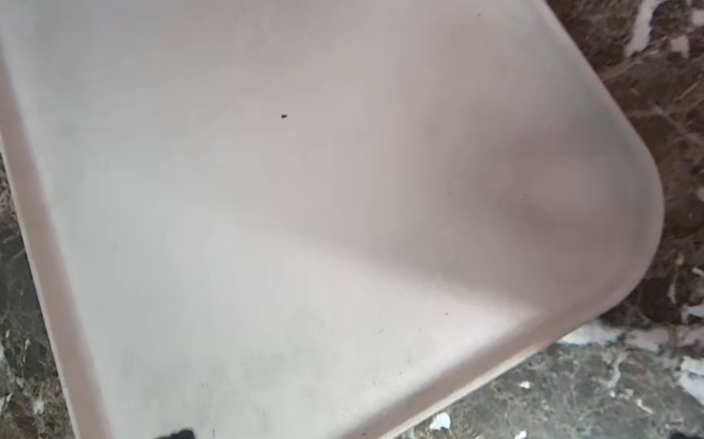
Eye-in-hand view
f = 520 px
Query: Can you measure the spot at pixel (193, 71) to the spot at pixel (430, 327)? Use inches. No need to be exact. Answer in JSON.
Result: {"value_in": 7}
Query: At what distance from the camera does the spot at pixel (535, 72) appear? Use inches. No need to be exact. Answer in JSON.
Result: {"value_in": 7}
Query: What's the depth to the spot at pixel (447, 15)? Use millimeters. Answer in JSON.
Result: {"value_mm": 200}
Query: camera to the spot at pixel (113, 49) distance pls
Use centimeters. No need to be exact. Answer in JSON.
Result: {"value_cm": 30}
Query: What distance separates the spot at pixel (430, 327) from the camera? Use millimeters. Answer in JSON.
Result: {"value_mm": 198}
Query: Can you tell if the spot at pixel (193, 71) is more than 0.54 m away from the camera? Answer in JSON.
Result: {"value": false}
